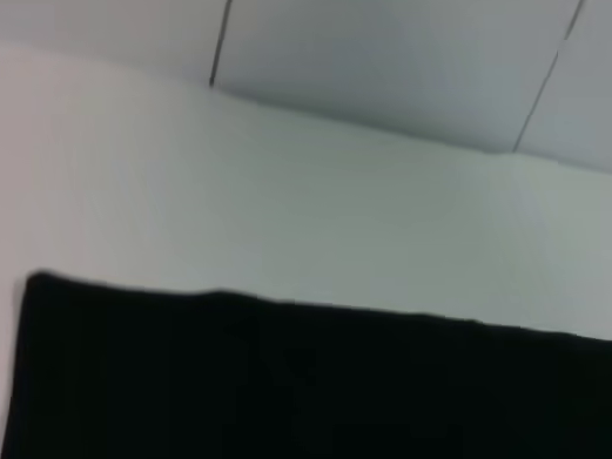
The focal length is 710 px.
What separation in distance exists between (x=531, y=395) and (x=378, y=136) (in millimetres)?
418

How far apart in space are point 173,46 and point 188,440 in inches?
20.31

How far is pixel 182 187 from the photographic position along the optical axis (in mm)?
559

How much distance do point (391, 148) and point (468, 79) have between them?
133 millimetres

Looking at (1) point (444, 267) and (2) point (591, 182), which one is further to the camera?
(2) point (591, 182)

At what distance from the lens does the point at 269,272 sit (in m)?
0.484

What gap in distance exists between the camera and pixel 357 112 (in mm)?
817

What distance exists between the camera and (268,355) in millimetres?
398

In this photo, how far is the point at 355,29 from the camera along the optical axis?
2.528 ft

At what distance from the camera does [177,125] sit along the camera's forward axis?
2.187ft

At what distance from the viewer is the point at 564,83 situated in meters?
0.850

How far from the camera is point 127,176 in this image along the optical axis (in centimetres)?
54.8

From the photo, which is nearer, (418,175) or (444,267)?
(444,267)

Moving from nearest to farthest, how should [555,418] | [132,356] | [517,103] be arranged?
1. [132,356]
2. [555,418]
3. [517,103]

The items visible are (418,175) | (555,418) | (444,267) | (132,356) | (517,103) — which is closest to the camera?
(132,356)

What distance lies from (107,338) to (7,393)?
0.056 meters

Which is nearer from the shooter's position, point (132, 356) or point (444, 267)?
point (132, 356)

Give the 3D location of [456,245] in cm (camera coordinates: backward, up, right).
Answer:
(-60.6, -1.4, 12.8)

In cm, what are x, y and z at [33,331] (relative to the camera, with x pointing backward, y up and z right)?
(-36.5, -5.2, -13.7)

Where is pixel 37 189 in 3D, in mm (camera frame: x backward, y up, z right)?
(-496, 27, -183)

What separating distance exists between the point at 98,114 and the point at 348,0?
0.949ft

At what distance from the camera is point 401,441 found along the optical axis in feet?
1.210

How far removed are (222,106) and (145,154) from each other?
17.2cm
